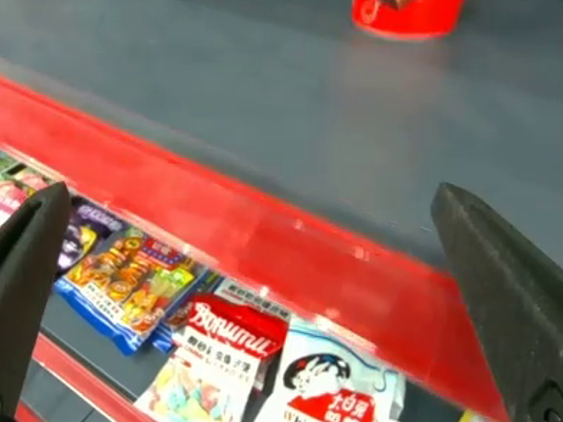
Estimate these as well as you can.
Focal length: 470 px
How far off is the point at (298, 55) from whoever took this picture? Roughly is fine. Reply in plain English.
Seen from the camera, the point at (298, 55) lies at a depth of 28 centimetres.
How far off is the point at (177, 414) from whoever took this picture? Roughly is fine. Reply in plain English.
Seen from the camera, the point at (177, 414) lies at a depth of 52 centimetres.
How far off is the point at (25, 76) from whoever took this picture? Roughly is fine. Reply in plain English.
Seen from the camera, the point at (25, 76) lies at a depth of 25 centimetres.
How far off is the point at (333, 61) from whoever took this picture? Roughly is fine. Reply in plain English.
Seen from the camera, the point at (333, 61) lies at a depth of 28 centimetres.
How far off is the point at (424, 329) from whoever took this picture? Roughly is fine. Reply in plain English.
Seen from the camera, the point at (424, 329) lies at a depth of 17 centimetres.
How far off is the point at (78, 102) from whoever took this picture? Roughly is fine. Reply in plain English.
Seen from the camera, the point at (78, 102) lies at a depth of 24 centimetres.
